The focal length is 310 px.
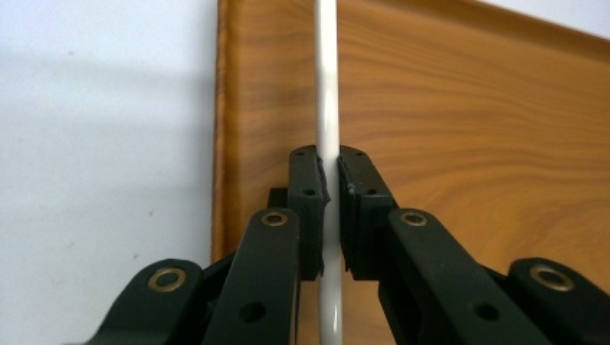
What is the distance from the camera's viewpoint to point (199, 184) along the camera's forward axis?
10.4cm

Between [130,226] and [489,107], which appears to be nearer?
[130,226]

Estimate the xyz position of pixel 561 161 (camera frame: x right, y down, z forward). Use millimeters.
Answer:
(141, -6, 170)

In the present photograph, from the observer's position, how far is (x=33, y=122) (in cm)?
9.3

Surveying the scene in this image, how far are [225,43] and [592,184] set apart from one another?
0.21 m

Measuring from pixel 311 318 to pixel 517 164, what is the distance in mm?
133

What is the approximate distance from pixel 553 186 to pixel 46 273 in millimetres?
215

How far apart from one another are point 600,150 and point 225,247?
0.22m

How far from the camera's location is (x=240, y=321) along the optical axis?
48 millimetres

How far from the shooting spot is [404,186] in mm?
129

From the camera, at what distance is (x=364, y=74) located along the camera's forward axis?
0.14 meters

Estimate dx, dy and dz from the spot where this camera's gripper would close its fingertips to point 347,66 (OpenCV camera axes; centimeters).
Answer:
(0.9, -5.3, 2.2)

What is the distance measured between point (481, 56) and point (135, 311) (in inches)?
7.57

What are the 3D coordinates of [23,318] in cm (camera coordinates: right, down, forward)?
(-7.3, 3.8, 8.1)

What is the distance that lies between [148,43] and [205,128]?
0.04 meters

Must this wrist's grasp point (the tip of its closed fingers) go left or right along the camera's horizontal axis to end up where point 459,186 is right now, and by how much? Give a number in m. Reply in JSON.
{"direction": "right", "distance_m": 0.059}

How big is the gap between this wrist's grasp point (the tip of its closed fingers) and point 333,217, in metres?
0.02

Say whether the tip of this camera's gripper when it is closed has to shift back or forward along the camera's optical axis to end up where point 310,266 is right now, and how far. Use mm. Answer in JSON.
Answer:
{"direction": "back", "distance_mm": 33}

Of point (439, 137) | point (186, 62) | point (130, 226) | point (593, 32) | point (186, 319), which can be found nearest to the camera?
point (186, 319)

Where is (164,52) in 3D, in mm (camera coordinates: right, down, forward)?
(-51, -44, 113)

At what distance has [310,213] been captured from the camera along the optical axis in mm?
78

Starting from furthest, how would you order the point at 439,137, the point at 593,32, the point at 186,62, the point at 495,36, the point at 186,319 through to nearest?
the point at 593,32 > the point at 495,36 > the point at 439,137 > the point at 186,62 > the point at 186,319

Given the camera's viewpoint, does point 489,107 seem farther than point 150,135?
Yes

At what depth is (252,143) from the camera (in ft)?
0.37

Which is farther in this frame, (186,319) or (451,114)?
(451,114)

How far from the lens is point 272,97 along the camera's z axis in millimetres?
120

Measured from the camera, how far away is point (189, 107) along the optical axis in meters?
0.11
